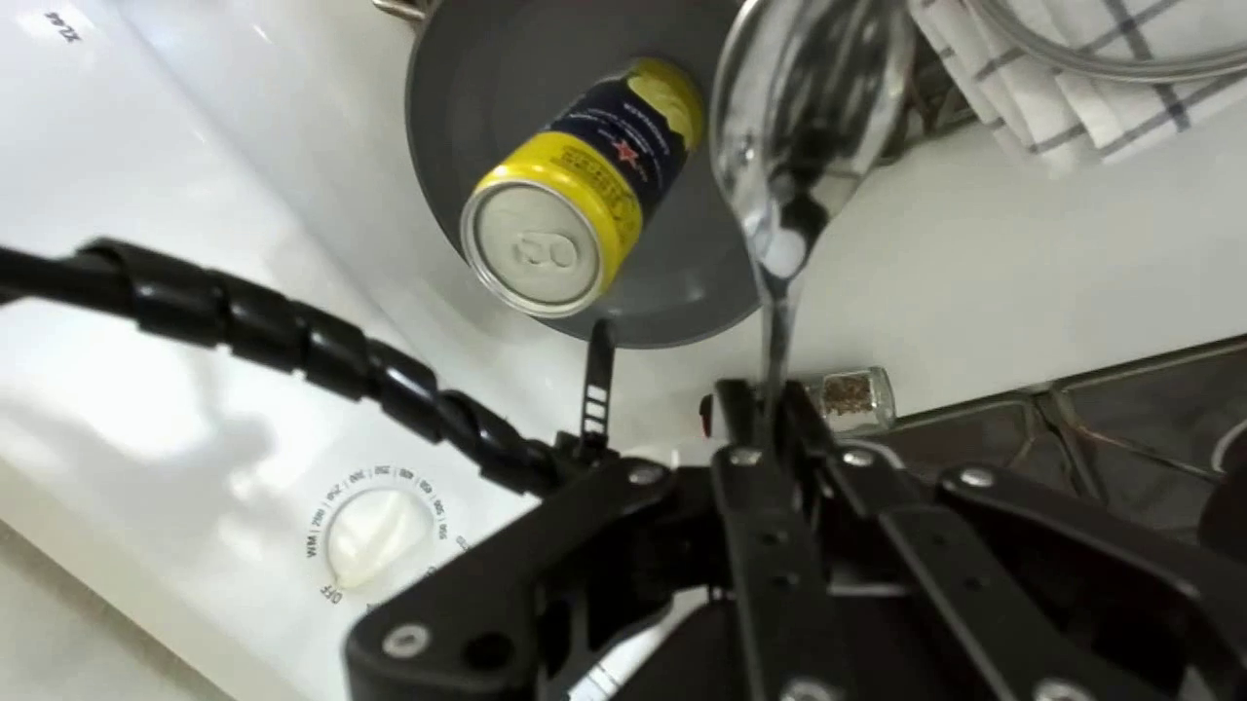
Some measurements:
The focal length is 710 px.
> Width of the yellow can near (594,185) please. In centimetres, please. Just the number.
5.5
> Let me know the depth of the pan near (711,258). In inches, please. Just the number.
14.9
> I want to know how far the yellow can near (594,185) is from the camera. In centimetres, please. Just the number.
24.3
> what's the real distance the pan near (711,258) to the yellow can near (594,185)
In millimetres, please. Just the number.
146
